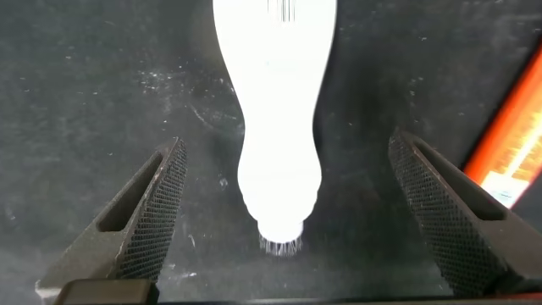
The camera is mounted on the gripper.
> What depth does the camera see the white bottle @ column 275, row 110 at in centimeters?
The camera is 12.1 centimeters from the white bottle @ column 275, row 110.
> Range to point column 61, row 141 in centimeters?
Estimated at 15.3 centimeters.
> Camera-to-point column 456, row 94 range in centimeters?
Estimated at 14.5 centimeters.
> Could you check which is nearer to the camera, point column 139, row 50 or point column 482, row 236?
Point column 482, row 236 is closer.
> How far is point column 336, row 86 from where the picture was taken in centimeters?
I'd estimate 14.2 centimeters.
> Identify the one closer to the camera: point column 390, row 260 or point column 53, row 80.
It looks like point column 53, row 80 is nearer.
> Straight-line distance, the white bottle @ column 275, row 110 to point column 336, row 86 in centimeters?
That's roughly 4.2 centimeters.
